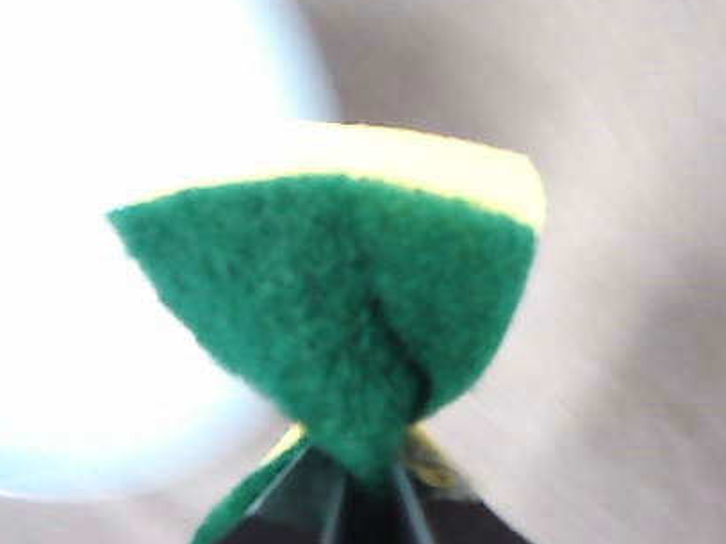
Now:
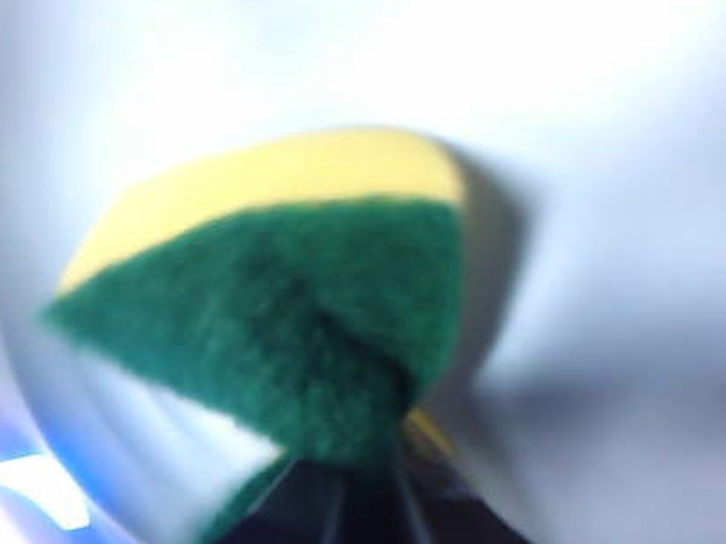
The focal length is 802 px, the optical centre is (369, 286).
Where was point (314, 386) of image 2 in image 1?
moved
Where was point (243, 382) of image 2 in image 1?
moved
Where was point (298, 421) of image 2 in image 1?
moved
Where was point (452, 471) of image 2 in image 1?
on the gripper
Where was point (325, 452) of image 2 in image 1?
on the gripper
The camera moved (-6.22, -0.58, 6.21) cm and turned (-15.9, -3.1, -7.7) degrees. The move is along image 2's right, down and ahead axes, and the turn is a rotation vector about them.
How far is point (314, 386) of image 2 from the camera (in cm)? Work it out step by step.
In image 1: it moved, so can't triangulate
Depth by eye ≈ 12.7 cm
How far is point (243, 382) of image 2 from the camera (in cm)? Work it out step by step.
In image 1: it moved, so can't triangulate
Depth by eye ≈ 13.5 cm
